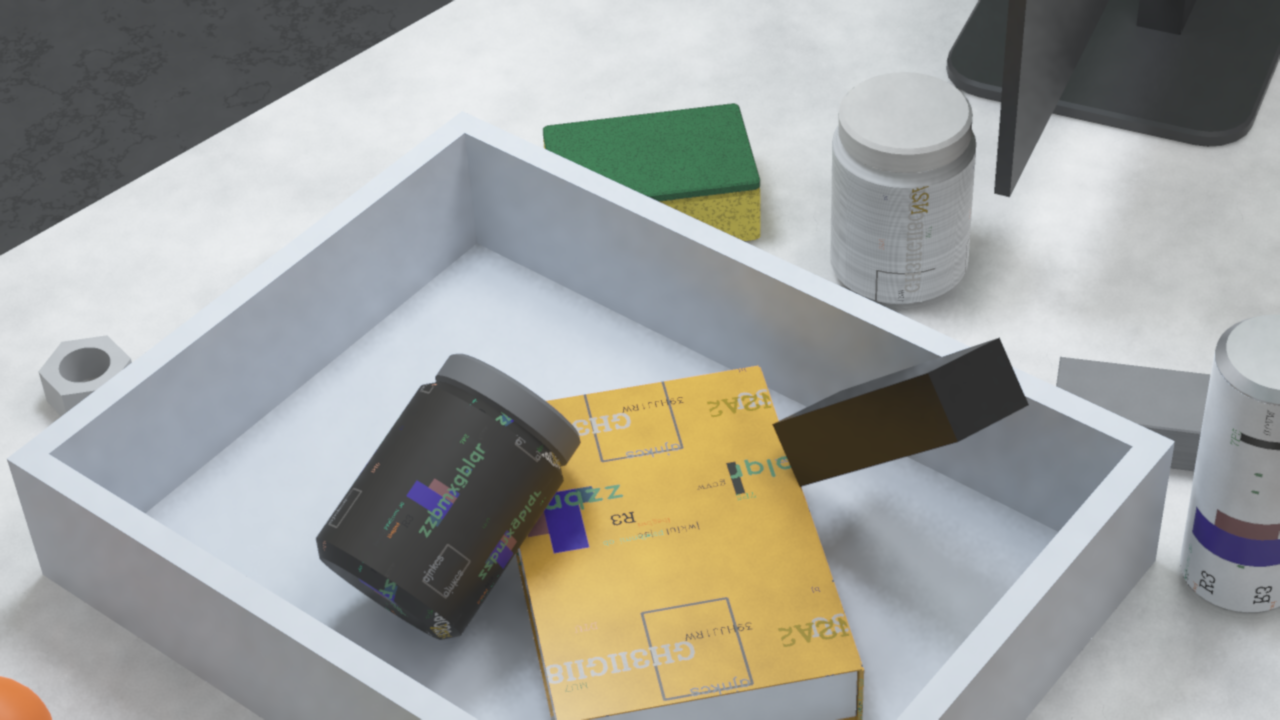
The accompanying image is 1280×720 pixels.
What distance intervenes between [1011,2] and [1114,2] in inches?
12.40

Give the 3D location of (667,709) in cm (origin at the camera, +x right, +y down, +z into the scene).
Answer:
(1.1, 14.2, 98.5)

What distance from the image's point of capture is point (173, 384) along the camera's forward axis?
1.094m

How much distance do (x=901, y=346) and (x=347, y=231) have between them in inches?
10.71

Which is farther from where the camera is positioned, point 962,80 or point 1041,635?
point 962,80

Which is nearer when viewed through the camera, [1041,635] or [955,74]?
[1041,635]

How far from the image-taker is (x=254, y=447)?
114.4 centimetres

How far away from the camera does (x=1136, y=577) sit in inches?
41.73

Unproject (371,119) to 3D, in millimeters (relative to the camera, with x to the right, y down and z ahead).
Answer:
(-148, -132, 1332)

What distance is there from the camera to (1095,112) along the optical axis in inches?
51.06

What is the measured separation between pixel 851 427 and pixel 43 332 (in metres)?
0.437

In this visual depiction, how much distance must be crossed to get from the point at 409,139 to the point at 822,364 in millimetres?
311

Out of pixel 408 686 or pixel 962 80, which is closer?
pixel 408 686

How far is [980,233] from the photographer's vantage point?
1241 mm

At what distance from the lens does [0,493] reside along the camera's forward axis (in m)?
1.133

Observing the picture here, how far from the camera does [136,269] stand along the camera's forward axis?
1247mm

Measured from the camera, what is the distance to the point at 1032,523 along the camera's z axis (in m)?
1.089

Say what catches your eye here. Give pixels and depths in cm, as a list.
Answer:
- book (685,565): 103.4 cm
- block (902,413): 98.9 cm
